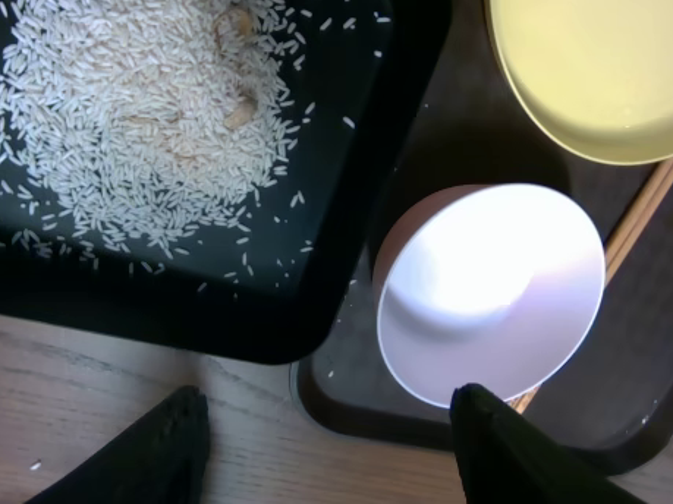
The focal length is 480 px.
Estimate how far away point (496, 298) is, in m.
0.279
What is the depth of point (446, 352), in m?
0.271
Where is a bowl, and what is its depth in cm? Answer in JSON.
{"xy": [490, 274], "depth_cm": 27.2}
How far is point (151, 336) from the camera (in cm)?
20.8
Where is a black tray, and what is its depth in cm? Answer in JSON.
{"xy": [258, 320], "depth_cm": 24.8}
